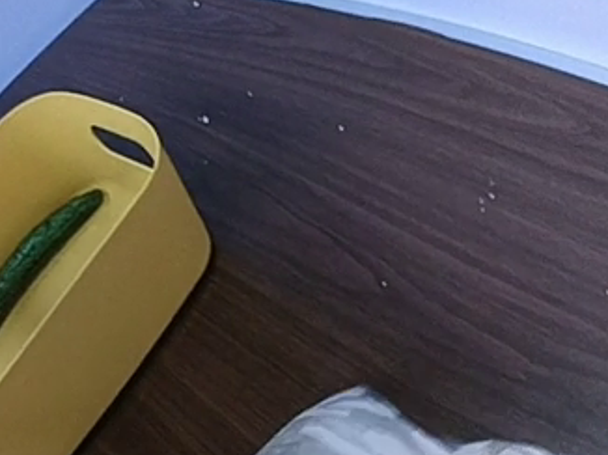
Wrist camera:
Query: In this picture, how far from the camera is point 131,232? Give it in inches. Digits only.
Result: 14.9
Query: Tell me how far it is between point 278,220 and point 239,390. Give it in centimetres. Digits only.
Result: 13.7
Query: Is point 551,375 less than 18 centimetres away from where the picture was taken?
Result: No
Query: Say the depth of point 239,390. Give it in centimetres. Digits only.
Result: 41.3
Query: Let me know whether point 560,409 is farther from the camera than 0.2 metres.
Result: Yes
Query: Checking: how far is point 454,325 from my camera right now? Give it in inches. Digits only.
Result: 15.4
